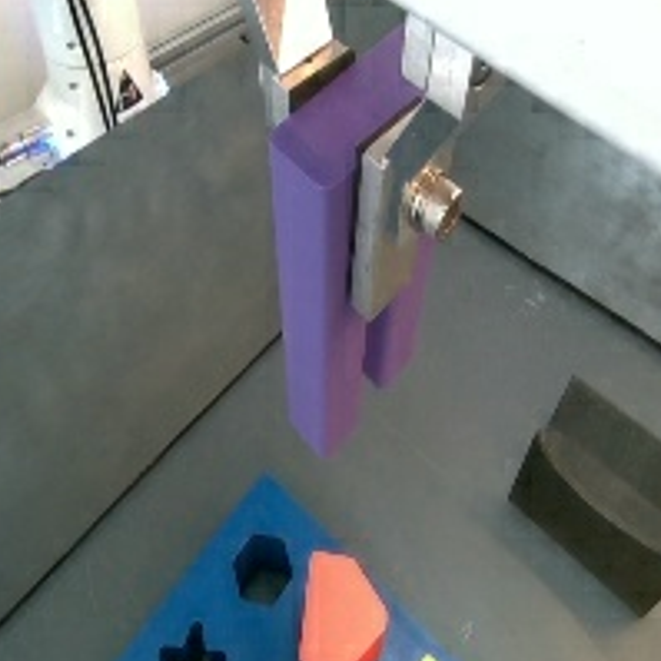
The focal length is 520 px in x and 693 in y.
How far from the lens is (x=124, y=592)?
1.332 ft

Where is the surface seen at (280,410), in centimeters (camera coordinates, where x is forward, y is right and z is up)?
(50.5, -4.9, -5.8)

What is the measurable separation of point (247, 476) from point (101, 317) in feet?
0.542

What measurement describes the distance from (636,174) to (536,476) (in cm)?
30.8

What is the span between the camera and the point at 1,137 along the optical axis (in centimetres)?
70.9

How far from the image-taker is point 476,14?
0.076 metres

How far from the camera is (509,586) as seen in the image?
1.382 feet

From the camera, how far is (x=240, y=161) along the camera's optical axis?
0.528 meters

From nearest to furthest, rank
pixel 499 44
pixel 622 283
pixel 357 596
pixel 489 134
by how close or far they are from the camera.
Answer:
pixel 499 44
pixel 357 596
pixel 622 283
pixel 489 134

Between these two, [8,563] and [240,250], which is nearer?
[8,563]

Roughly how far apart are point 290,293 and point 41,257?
1.128ft

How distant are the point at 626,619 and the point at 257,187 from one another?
1.433 feet

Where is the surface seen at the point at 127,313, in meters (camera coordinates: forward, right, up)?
(0.454, -0.180, 0.011)

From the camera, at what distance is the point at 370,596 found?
0.312 m

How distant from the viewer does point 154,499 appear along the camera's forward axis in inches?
17.70

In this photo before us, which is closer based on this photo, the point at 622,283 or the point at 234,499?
the point at 234,499

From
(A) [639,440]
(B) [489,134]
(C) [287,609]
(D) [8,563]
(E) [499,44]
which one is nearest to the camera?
(E) [499,44]

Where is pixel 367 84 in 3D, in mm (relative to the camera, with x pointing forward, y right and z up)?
(138, 9, 48)

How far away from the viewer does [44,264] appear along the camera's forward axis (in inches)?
16.36

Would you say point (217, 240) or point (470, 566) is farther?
point (217, 240)

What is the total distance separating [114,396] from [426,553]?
11.26 inches

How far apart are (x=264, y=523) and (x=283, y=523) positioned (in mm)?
15

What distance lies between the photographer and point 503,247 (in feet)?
2.101
